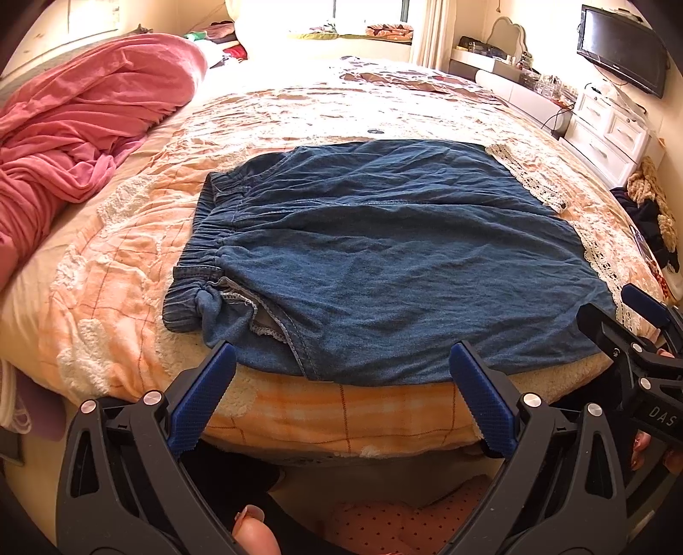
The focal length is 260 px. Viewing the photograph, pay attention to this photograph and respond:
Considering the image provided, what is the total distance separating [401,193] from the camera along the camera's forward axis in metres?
0.262

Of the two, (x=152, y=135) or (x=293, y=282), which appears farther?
(x=152, y=135)

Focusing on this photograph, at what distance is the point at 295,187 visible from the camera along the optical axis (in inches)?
10.46

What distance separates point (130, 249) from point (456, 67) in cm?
314.6

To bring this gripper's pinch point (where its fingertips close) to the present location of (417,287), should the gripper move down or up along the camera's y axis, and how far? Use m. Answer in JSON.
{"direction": "up", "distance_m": 0.023}

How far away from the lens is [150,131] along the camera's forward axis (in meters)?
0.540

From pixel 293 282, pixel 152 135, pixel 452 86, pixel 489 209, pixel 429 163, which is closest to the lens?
pixel 293 282

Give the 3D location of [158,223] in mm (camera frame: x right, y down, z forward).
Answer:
(-213, -57, 250)

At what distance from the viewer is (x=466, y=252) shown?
8.92 inches

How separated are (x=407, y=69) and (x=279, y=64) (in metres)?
0.747

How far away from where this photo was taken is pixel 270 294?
0.160 meters

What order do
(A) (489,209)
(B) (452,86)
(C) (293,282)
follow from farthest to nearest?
(B) (452,86)
(A) (489,209)
(C) (293,282)

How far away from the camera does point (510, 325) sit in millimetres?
177

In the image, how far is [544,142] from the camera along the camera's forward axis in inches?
22.06

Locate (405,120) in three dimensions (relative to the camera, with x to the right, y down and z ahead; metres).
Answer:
(0.138, -0.330, 0.489)

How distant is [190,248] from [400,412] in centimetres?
20.3

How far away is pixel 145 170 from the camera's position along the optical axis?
33.9cm

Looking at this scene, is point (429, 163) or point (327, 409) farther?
point (429, 163)

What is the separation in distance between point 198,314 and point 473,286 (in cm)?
21.0

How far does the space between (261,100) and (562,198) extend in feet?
2.417

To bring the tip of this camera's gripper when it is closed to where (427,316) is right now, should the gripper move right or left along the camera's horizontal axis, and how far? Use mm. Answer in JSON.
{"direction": "right", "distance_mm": 62}

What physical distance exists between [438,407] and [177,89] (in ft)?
3.115

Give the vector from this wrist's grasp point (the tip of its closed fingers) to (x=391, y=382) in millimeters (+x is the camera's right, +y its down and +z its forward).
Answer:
(32, 34, 24)

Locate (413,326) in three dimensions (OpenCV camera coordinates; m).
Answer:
(0.050, 0.037, 0.176)

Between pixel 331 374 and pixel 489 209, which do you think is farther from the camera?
pixel 489 209

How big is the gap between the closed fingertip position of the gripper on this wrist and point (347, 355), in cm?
2.8

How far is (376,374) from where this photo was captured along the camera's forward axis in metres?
0.154
